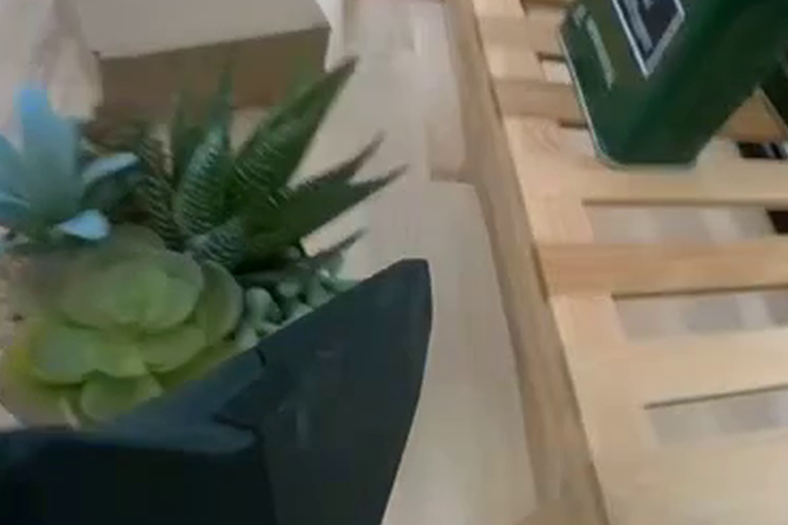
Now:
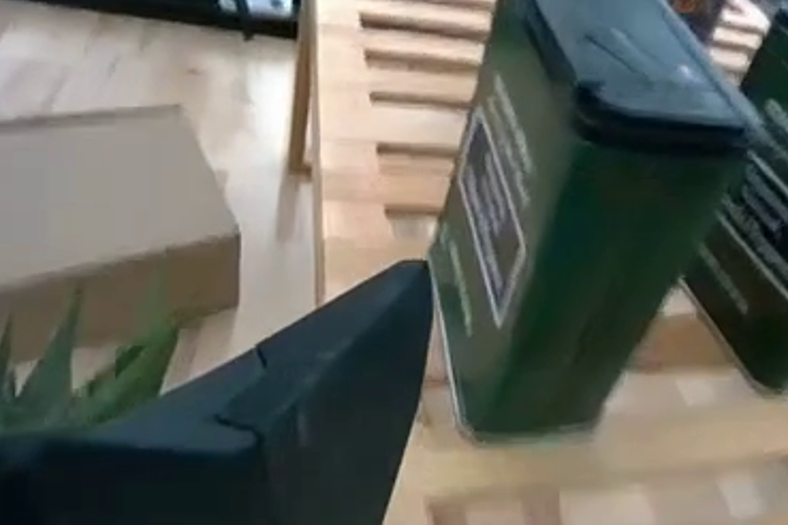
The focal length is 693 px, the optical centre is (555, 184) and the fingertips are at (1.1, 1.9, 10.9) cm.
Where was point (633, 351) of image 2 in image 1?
[733, 112]
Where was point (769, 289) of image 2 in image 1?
out of view
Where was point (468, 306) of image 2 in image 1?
[610, 66]
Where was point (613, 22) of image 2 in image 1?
out of view
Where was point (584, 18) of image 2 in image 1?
out of view
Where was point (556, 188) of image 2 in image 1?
out of view
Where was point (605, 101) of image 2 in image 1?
out of view
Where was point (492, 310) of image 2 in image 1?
[639, 65]
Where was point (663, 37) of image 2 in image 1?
out of view
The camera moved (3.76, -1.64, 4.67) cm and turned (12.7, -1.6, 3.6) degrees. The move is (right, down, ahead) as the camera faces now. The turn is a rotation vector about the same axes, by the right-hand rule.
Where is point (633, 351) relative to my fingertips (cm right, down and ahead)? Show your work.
In image 1: (733, 112)
Lens distortion: small
Without the rotation = (733, 112) rotated by (-12.7, 1.6, -3.6) degrees = (754, 254)
Parallax in x = 754 - 633 = 121 px
Pixels from centre = 754 - 555 = 199 px
Depth = (focal length * move right - pixels from centre * move ahead) / parallax = (693 * 3.76 - 199 * 4.67) / 121 = (2605.68 - 929.33) / 121 = 1676.35 / 121 = 13.9 cm
Right of the camera = (x - centre x) * depth / focal length = (633 - 555) * 13.9 / 693 = 1.6 cm
Down from the camera = (y - centre y) * depth / focal length = (351 - 184) * 13.9 / 693 = 3.3 cm
Offset = (right, down, depth) - fingertips = (1.6, 3.3, 13.9) - (1.1, 1.9, 10.9) = (0.5, 1.4, 3.0) cm
Would closing now pinch that exact spot? no
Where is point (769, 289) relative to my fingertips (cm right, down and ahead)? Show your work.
In image 1: out of view, so can't triangulate
Estimated depth: about 16.6 cm
Right of the camera = (x - centre x) * depth / focal length = (769 - 555) * 16.6 / 693 = 5.1 cm
Down from the camera = (y - centre y) * depth / focal length = (289 - 184) * 16.6 / 693 = 2.5 cm
Offset = (right, down, depth) - fingertips = (5.1, 2.5, 16.6) - (1.1, 1.9, 10.9) = (4.0, 0.6, 5.7) cm
Would closing now pinch that exact spot? no
